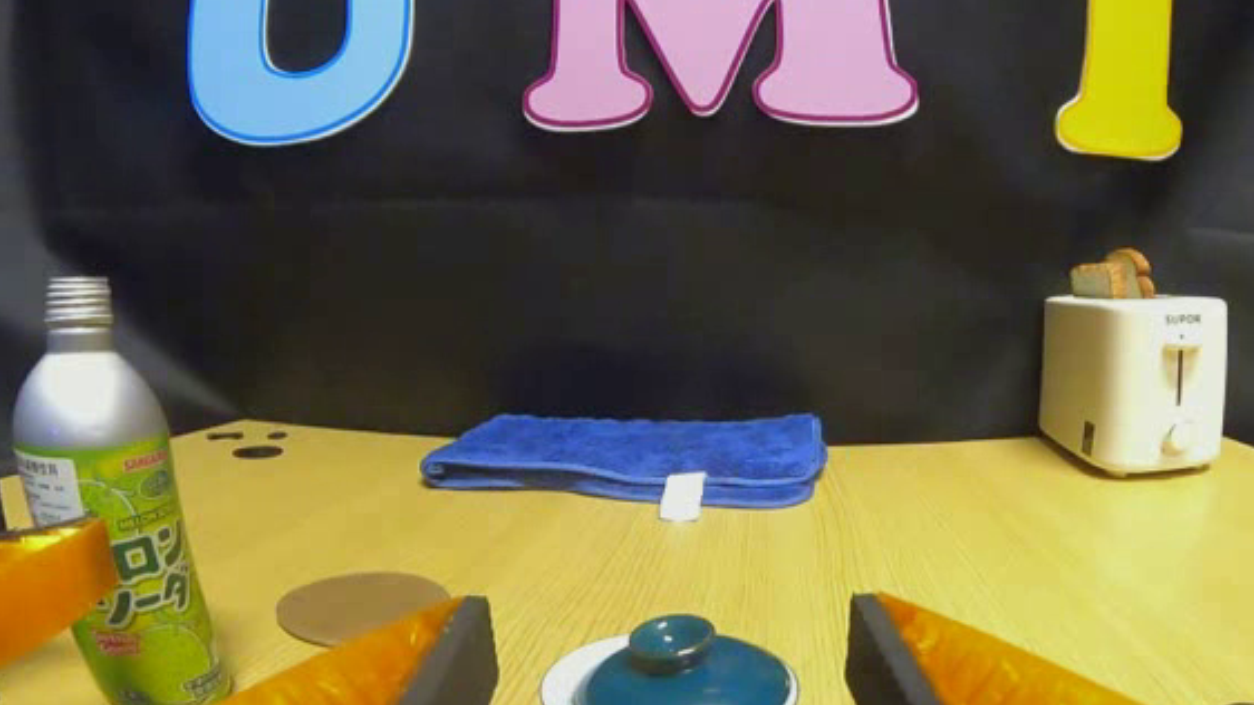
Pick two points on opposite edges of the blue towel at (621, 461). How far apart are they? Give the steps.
Physical size ~ 35.7 cm
Edges: (422, 463), (824, 460)
Apparent size = sqrt((824 - 422)**2 + (463 - 460)**2) = 402 px
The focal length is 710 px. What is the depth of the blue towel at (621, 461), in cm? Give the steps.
Distance = focal length * physical size / apparent size = 710 * 35.7 / 402 = 63.1 cm
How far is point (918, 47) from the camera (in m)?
0.615
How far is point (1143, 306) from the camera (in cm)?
50.7
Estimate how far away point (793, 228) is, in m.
0.677
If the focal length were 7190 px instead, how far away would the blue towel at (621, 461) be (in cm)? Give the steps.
Distance = focal length * physical size / apparent size = 7190 * 35.7 / 402 = 638.5 cm
